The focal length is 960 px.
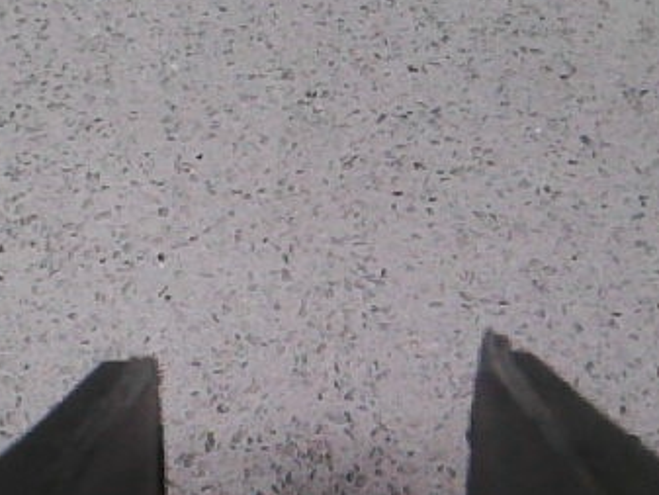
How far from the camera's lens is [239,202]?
0.253 m

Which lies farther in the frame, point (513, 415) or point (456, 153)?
point (456, 153)

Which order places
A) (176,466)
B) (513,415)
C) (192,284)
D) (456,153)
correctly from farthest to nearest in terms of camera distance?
(456,153) → (192,284) → (176,466) → (513,415)

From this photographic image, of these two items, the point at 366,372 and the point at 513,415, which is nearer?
the point at 513,415

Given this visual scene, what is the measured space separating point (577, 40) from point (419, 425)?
0.130 meters

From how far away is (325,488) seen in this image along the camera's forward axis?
21.9cm

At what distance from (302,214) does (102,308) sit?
0.056 meters

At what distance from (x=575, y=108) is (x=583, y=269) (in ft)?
0.170

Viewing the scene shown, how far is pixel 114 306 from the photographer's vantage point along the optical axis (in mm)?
237

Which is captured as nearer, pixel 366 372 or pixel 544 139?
pixel 366 372

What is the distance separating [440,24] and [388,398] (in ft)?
0.389

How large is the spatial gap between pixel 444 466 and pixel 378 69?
0.378ft

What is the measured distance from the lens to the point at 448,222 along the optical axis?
25.3 cm

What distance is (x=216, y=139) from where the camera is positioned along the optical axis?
0.860 feet

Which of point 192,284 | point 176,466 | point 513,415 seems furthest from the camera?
point 192,284

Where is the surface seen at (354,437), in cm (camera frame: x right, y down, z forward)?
(0.6, 4.4, 22.5)

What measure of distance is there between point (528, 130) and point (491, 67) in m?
0.024

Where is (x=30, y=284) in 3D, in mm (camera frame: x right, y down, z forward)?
(-74, 9, 239)

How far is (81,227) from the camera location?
247 millimetres

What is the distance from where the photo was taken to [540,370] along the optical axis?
0.364 feet

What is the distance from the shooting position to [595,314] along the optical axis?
24.4cm

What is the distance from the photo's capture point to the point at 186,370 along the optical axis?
0.230 m

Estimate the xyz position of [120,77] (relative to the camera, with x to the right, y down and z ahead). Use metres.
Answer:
(-0.060, -0.049, 0.271)
